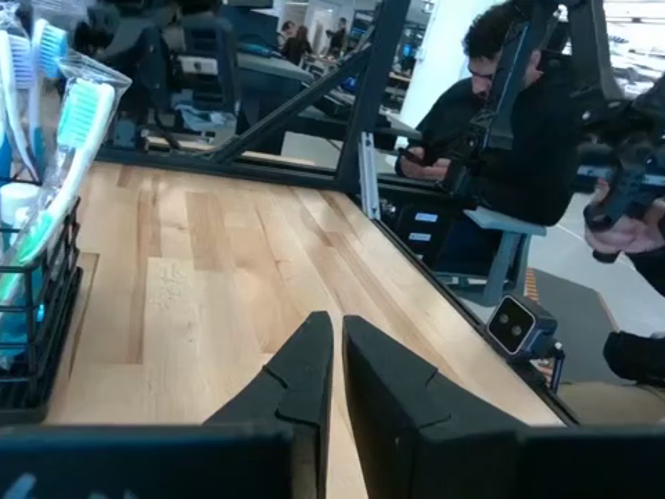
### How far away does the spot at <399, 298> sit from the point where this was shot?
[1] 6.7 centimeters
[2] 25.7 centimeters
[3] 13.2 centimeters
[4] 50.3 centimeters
[4] 50.3 centimeters

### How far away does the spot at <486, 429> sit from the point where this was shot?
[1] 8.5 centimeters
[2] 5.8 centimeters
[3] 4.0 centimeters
[2] 5.8 centimeters

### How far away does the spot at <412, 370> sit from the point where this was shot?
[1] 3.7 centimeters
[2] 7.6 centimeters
[2] 7.6 centimeters

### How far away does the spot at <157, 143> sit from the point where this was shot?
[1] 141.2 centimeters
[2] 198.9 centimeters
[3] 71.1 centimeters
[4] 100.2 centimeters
[3] 71.1 centimeters

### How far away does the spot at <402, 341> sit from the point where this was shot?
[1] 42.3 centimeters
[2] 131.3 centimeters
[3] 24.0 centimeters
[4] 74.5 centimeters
[1] 42.3 centimeters

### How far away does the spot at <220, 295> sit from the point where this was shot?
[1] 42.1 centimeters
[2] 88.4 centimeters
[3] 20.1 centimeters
[1] 42.1 centimeters

